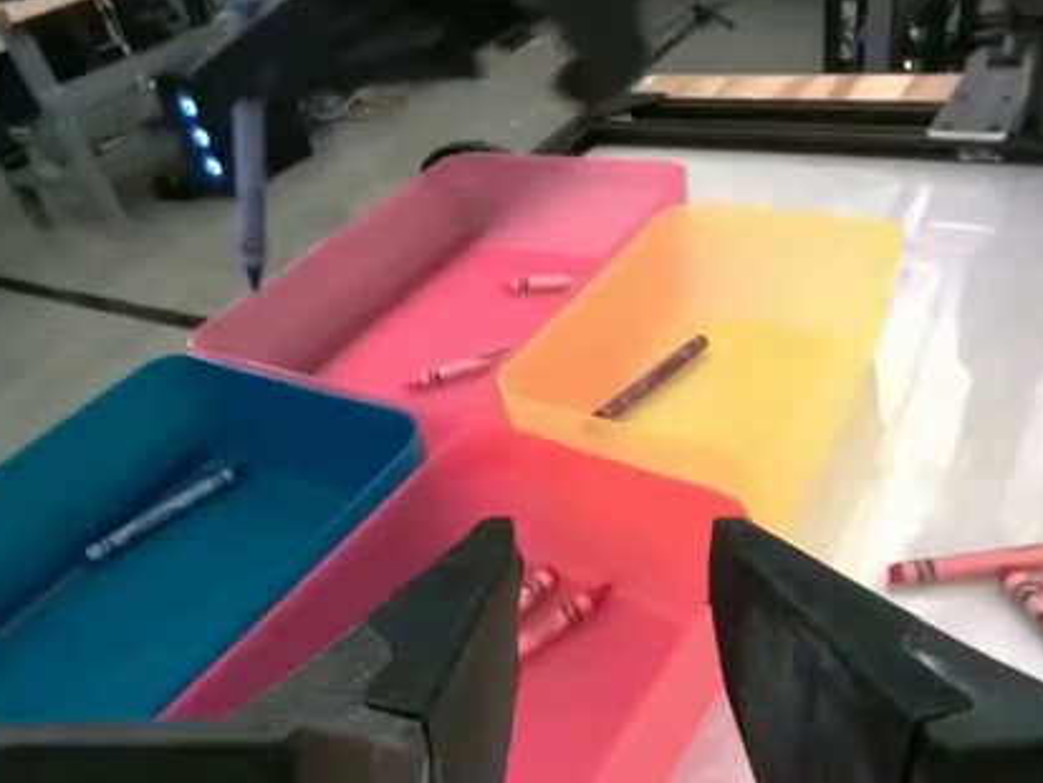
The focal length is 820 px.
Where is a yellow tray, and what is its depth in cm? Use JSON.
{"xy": [733, 334], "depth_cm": 46.5}
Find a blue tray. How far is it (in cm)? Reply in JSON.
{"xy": [3, 561], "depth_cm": 39.5}
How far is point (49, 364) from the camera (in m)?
2.22
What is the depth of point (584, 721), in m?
0.30
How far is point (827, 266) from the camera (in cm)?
41.8
